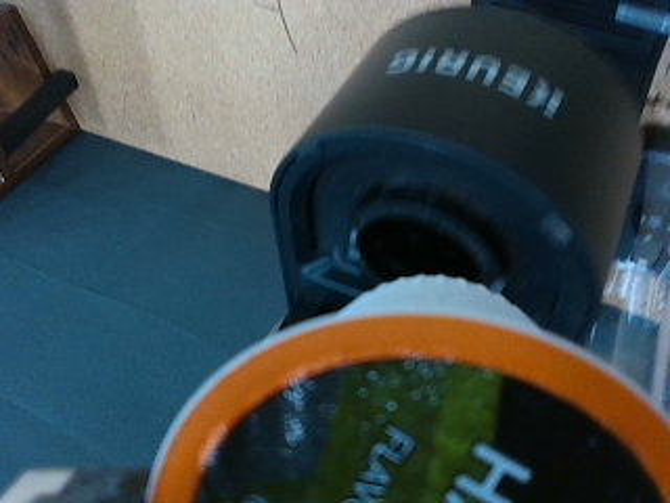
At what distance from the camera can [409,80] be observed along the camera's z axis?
20.2cm

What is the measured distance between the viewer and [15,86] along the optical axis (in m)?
0.764

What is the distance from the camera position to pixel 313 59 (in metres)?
0.545

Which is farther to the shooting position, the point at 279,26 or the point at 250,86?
the point at 250,86

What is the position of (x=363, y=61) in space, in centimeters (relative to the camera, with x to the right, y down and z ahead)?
(0.7, -6.9, 23.6)

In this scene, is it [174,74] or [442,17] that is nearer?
[442,17]

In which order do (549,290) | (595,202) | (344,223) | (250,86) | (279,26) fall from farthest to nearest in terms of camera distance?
(250,86), (279,26), (344,223), (549,290), (595,202)

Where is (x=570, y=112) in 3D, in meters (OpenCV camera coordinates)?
(0.070, -0.043, 0.200)

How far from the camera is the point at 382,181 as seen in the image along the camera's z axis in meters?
0.215

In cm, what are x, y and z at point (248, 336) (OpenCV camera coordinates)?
(-9.0, 7.9, 58.9)

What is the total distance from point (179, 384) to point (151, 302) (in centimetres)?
9.7

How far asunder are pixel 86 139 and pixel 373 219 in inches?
25.98

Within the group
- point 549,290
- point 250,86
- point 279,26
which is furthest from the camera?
point 250,86

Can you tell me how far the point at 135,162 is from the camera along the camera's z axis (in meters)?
0.753

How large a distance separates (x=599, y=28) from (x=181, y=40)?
1.248 feet

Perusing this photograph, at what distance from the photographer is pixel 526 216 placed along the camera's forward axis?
194mm

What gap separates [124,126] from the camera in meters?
0.749

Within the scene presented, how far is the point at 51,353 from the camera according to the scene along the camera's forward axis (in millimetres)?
582

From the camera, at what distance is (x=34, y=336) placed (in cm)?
59.5

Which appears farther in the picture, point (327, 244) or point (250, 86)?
point (250, 86)

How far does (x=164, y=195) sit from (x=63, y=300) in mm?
159

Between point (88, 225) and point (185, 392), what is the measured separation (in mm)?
242

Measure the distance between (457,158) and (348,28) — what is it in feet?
1.179
